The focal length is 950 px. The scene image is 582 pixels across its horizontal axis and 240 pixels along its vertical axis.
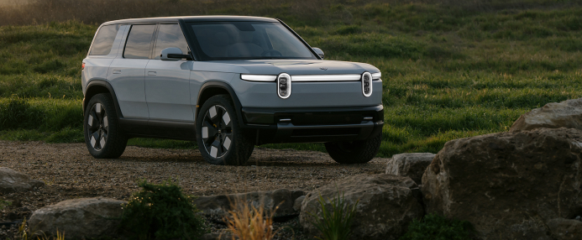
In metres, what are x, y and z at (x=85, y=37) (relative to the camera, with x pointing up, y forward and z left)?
(3.07, 35.04, 7.63)

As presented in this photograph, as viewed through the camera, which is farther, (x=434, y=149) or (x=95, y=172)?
(x=434, y=149)

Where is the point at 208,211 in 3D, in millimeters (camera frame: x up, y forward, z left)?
(-830, 8560, 743)

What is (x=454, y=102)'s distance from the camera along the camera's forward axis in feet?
62.0

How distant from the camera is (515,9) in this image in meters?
43.3

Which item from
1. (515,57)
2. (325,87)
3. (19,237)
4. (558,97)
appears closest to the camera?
(19,237)

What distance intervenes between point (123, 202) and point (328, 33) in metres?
29.8

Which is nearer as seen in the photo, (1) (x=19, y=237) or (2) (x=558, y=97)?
(1) (x=19, y=237)

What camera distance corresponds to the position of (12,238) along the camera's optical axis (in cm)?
779

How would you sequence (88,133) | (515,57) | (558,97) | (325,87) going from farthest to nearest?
1. (515,57)
2. (558,97)
3. (88,133)
4. (325,87)

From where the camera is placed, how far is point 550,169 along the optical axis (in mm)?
8139

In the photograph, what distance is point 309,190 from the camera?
9299 millimetres

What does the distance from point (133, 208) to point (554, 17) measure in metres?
35.1

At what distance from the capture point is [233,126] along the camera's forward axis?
1123cm

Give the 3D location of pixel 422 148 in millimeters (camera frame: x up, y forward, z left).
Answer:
(-414, 13632, -1869)

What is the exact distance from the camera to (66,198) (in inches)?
359

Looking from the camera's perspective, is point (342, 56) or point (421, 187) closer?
point (421, 187)

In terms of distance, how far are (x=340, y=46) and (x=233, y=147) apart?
71.5ft

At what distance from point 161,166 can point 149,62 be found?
1.55 metres

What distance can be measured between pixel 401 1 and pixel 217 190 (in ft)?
130

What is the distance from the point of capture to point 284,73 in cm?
1097

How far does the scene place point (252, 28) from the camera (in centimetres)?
1253

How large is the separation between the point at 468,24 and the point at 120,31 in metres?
28.7
